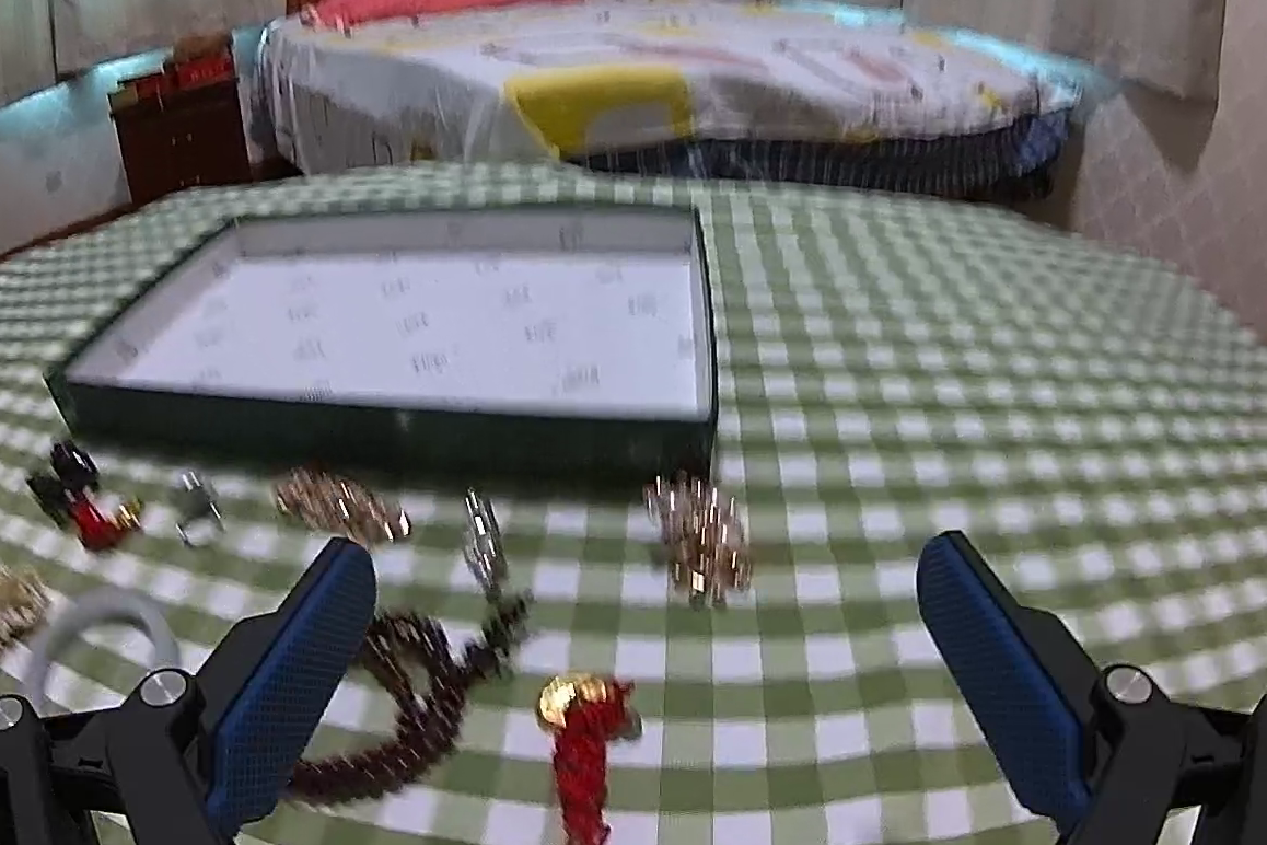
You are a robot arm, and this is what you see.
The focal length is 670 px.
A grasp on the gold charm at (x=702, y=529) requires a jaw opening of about 2.6 cm.
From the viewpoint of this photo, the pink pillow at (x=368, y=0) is 184.1 cm away.
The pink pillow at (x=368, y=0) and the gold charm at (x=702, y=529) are 223.3 cm apart.
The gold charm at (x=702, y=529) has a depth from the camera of 21.7 cm.
